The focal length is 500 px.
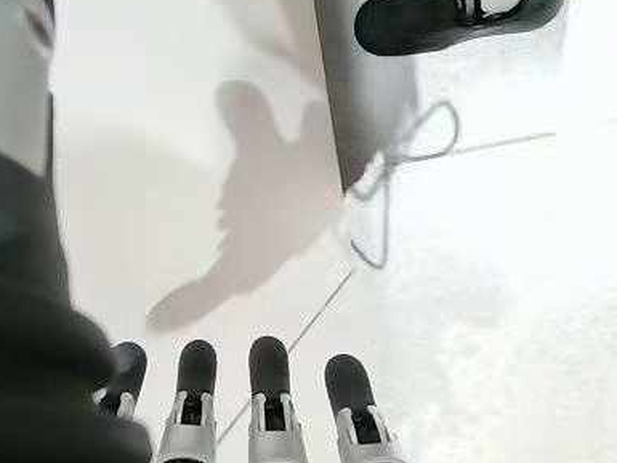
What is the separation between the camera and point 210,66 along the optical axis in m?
0.28

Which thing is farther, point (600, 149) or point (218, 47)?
point (600, 149)

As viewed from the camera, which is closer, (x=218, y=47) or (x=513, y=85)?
(x=218, y=47)

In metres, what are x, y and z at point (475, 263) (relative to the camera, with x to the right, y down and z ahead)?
(0.175, 0.037, 0.595)

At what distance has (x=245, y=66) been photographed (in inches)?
13.48

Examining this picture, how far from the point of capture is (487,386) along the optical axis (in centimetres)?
60.3

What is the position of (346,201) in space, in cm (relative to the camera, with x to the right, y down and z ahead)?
(4.2, -3.5, 60.8)

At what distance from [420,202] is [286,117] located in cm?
23.2

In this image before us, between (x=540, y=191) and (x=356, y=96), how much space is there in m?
0.21

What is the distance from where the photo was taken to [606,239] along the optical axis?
1.875ft

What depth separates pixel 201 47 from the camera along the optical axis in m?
0.27

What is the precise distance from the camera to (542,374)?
596 mm

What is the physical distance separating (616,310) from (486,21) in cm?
31.2

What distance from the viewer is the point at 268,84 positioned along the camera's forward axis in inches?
15.24

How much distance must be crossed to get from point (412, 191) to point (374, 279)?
0.11m

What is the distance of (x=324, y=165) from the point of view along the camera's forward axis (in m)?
0.54

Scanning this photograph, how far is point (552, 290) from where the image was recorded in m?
0.59

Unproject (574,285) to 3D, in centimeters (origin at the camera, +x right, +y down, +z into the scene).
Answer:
(26.3, 5.8, 58.2)

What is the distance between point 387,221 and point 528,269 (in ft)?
0.48

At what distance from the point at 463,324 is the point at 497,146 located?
0.19 metres
